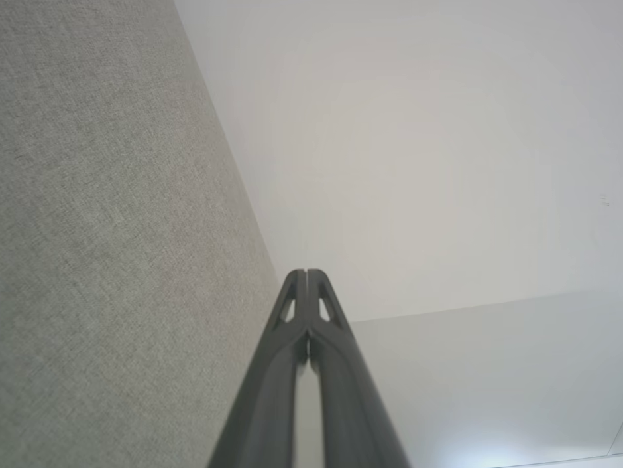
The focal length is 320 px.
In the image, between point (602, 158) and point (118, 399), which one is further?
point (602, 158)

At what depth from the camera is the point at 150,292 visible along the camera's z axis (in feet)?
0.686

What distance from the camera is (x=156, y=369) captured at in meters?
0.200

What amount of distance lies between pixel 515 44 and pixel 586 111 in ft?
0.511

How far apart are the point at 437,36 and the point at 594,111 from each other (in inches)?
10.61

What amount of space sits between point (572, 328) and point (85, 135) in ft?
2.942

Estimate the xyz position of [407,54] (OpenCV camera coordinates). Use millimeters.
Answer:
(136, -251, 462)

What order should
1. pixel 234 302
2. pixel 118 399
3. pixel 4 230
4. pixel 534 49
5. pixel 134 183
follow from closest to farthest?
pixel 4 230
pixel 118 399
pixel 134 183
pixel 234 302
pixel 534 49

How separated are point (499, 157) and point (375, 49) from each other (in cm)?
25.7

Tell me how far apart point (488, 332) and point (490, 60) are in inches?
21.27

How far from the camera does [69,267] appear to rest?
0.160 m

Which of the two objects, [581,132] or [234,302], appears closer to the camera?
[234,302]

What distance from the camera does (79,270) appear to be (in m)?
0.165

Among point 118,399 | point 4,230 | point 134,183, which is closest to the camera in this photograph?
point 4,230

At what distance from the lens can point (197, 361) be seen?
240mm

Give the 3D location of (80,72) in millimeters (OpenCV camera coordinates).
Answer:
(-138, -97, 194)

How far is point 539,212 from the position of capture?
0.562m

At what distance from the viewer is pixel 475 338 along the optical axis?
0.709 m

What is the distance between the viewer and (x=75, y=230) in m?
0.167

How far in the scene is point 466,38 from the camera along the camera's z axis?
0.445 meters

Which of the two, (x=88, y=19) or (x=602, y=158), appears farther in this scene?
(x=602, y=158)

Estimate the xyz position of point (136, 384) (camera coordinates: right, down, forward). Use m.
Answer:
(-0.102, 0.088, 0.184)

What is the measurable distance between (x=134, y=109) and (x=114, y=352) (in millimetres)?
169
